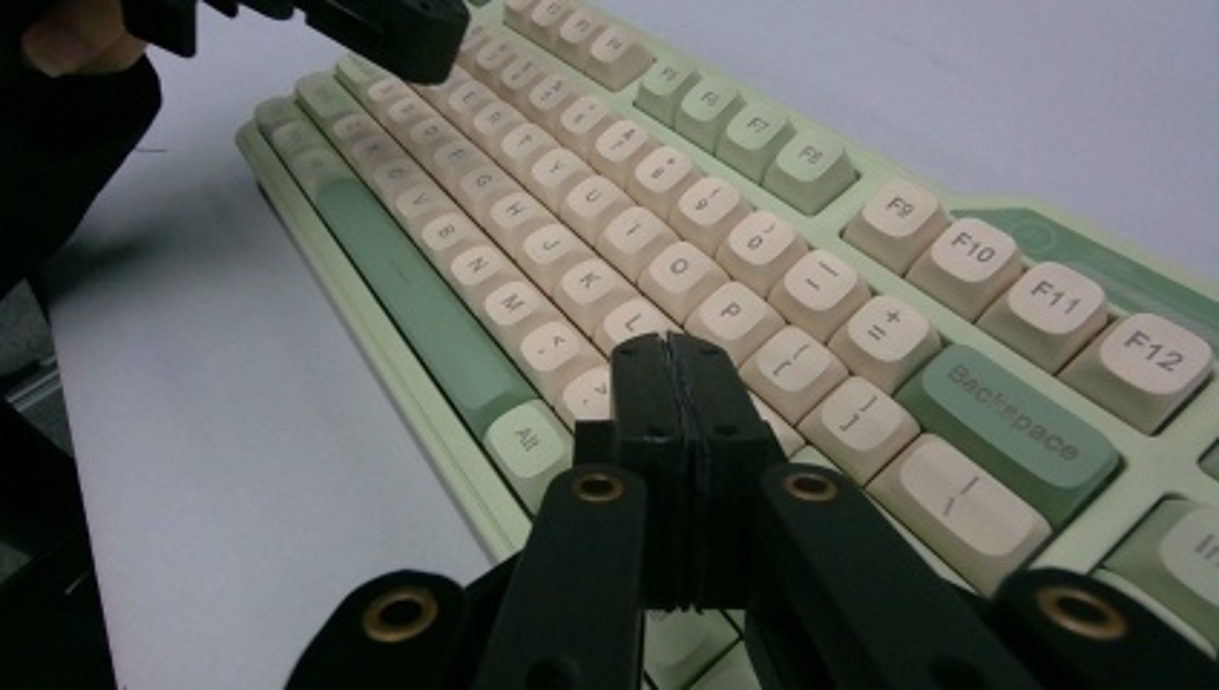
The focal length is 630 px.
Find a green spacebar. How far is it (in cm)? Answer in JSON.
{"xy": [475, 375], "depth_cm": 15.6}
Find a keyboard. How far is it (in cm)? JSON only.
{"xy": [539, 208], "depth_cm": 18.4}
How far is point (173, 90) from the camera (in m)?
0.332
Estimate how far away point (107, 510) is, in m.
0.187
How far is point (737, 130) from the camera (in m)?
0.175
